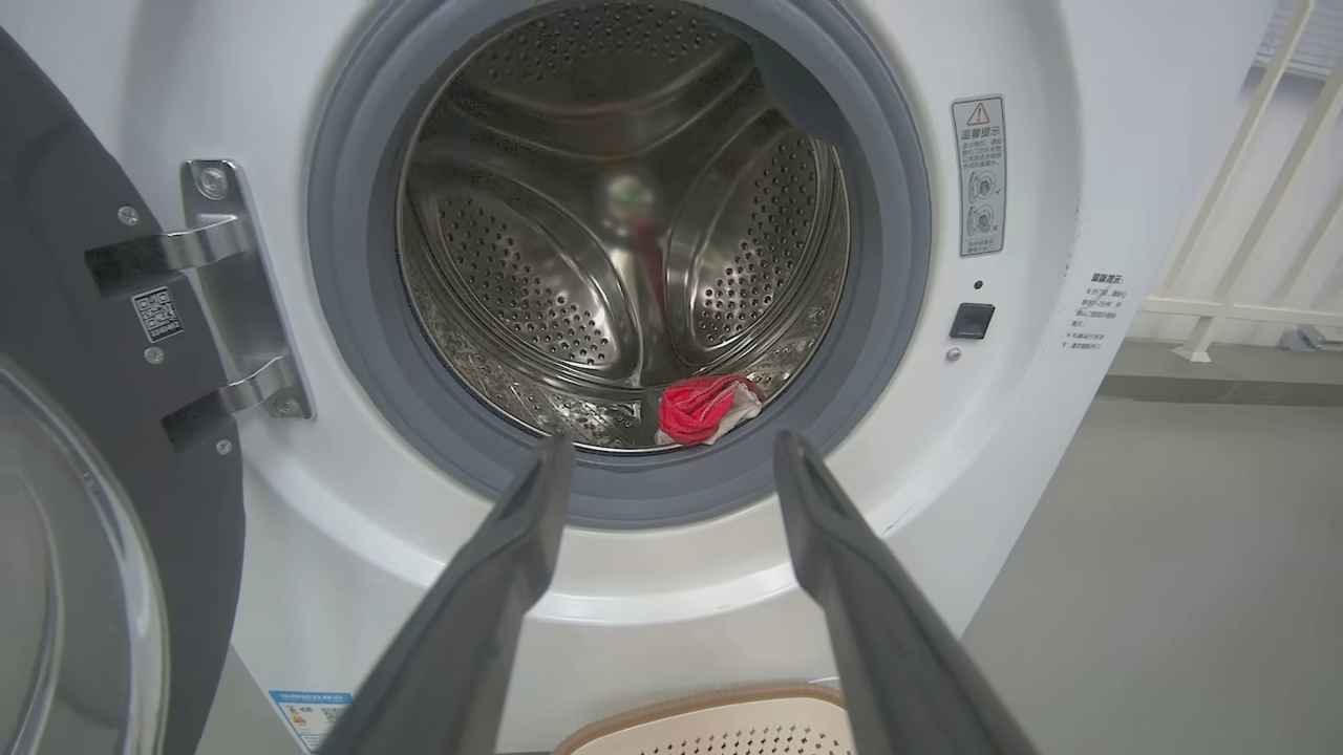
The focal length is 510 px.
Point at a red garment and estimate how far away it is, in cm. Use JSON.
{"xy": [697, 400], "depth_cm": 37.9}
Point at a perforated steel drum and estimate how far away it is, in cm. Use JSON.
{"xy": [622, 239], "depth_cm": 59.6}
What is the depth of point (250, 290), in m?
0.242
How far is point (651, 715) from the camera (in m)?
0.377
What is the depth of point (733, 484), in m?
0.335
